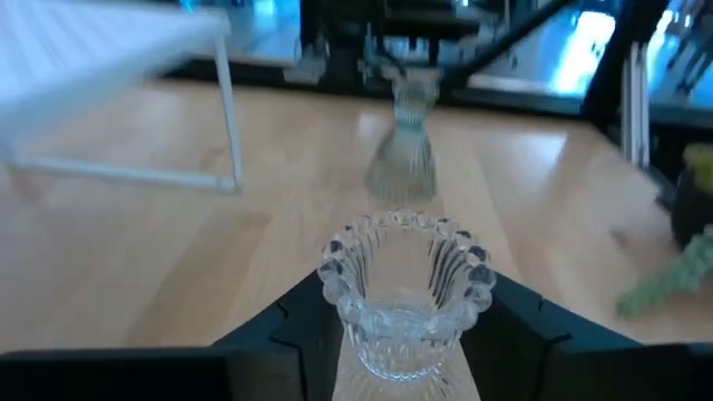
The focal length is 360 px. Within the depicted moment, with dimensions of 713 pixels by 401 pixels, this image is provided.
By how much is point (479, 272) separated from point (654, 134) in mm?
520

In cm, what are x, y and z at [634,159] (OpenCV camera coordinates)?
(32.1, -5.2, 41.7)

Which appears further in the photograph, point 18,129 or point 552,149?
point 552,149

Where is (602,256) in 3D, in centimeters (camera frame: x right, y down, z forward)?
(19.0, 4.1, 28.0)

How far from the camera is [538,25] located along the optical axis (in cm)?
45.3

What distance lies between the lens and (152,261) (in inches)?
9.49

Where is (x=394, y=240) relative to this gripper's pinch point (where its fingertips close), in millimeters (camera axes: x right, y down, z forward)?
(-1, -10, -13)

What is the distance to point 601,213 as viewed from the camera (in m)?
0.33

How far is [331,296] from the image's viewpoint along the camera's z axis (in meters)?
0.08

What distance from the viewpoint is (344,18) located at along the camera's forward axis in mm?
464

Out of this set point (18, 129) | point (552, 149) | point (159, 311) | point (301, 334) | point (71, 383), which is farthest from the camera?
point (552, 149)

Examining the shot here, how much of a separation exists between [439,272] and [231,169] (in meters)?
0.29

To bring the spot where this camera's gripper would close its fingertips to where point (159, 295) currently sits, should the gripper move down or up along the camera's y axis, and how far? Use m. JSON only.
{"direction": "down", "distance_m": 0.037}

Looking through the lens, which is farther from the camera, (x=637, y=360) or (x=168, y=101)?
(x=168, y=101)

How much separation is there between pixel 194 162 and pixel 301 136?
0.391 feet

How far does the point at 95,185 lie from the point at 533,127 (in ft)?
1.65

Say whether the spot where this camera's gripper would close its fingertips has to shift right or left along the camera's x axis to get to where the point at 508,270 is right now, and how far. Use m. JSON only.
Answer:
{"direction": "right", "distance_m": 0.098}

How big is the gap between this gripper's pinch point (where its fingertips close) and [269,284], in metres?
0.14

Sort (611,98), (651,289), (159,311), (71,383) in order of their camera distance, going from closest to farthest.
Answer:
(71,383) < (159,311) < (651,289) < (611,98)

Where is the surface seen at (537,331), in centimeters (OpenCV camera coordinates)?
(3.0, 2.2, 6.1)

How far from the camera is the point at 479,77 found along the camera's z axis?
22.47 inches

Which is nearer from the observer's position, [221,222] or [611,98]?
[221,222]

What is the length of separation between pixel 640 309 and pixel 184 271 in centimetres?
29.9

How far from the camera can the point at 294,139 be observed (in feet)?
1.32

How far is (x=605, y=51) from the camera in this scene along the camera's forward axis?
469 mm

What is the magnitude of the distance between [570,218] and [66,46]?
14.48 inches

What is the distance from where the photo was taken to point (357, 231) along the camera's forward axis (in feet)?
0.31
